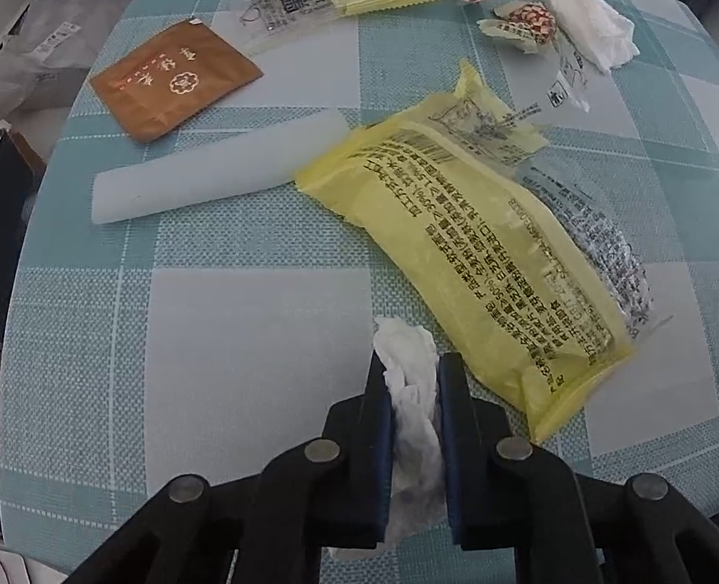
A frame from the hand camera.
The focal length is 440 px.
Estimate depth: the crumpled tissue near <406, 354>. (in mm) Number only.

113

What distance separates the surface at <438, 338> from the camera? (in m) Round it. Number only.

0.14

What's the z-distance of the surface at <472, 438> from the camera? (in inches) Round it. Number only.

3

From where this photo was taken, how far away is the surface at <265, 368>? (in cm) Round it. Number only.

13

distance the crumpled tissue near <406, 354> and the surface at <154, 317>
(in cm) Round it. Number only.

8

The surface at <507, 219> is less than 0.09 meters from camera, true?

no

